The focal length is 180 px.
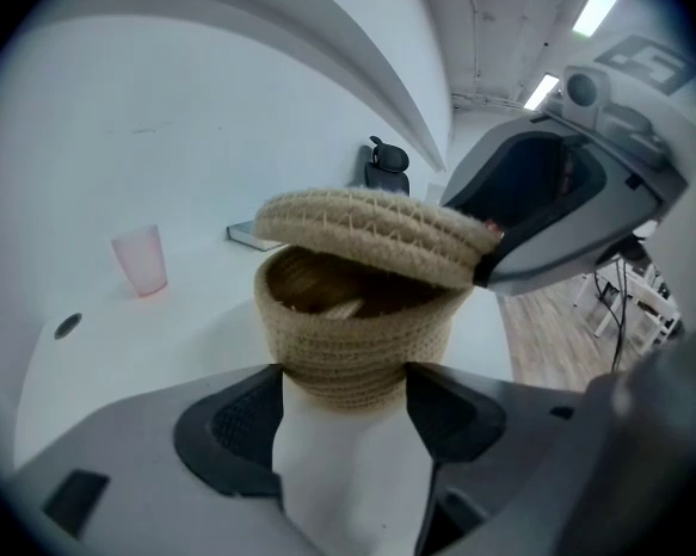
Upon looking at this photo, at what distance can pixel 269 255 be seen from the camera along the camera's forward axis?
0.35 metres

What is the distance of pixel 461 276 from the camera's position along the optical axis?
6.7 cm

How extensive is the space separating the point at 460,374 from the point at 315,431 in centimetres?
10.0

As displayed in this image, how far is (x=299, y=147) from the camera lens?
0.52m

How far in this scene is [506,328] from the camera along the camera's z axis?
19.2 cm

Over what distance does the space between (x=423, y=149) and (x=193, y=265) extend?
2.53m

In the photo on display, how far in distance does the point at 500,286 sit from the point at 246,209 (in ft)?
1.83

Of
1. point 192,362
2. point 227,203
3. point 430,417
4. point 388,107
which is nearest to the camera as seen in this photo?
point 430,417

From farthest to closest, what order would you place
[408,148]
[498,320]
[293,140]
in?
[408,148], [293,140], [498,320]

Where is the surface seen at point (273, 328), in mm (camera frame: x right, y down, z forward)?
(-36, 25, 83)

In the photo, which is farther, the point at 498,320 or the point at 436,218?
the point at 498,320

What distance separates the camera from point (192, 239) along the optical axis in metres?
0.35

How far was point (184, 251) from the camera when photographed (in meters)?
0.34

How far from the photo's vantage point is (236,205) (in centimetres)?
42.2

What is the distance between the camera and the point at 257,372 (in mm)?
70

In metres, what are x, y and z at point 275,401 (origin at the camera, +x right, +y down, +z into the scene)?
(-0.034, 0.059, 0.072)

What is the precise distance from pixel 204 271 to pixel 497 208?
0.40 m

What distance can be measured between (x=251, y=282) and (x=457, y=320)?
297 millimetres

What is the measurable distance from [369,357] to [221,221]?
1.651ft

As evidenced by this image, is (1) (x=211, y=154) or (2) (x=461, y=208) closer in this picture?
(2) (x=461, y=208)

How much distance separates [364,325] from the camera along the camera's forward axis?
0.07m

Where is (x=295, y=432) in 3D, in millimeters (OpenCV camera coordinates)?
(-35, 104, 97)

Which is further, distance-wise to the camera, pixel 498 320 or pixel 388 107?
pixel 388 107
